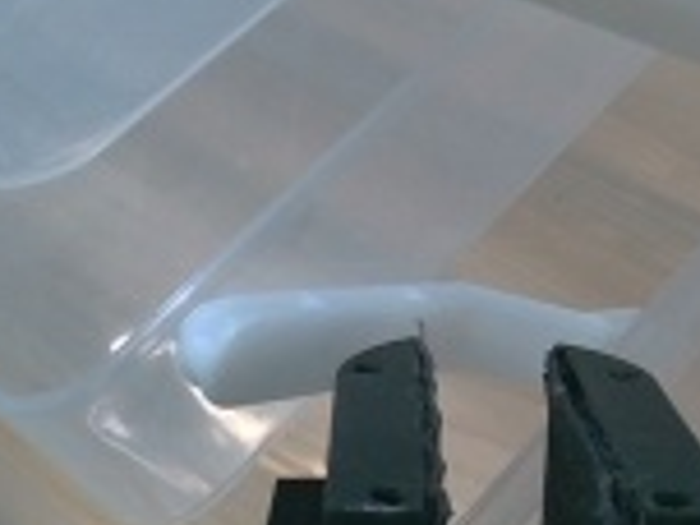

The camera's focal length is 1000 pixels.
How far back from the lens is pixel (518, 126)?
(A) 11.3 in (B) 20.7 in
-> (A)
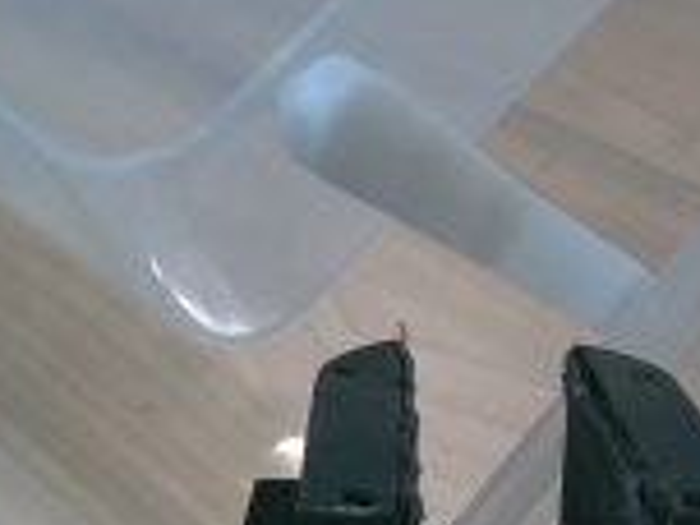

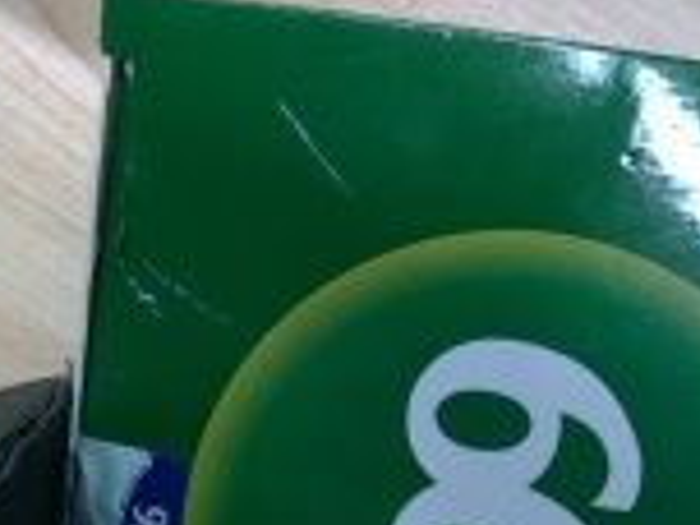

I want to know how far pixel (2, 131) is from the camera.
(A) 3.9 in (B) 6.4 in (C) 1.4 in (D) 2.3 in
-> (B)
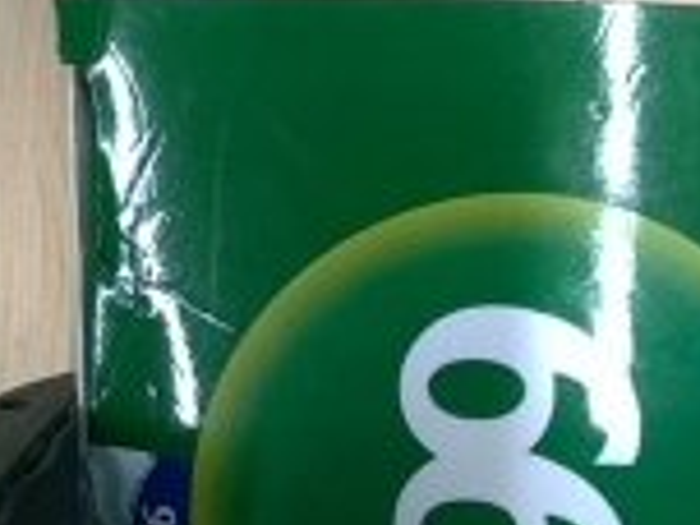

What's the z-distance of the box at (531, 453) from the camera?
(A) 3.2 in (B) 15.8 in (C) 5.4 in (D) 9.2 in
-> (A)
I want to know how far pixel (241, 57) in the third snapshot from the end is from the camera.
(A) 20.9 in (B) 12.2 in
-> (B)
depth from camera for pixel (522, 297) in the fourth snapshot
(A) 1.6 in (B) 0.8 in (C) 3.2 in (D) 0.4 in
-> (C)
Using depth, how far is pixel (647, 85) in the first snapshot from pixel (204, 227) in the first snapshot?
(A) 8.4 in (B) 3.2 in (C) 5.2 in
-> (C)
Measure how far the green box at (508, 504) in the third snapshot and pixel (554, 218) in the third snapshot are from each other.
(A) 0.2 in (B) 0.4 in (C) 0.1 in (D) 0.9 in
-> (D)
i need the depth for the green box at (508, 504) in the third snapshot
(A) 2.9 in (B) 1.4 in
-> (A)
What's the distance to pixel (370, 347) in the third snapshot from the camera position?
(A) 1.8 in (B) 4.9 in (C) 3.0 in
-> (C)
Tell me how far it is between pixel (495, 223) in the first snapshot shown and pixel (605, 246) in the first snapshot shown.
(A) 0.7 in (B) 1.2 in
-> (B)
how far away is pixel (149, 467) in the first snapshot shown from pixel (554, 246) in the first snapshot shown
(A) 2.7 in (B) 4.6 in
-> (B)
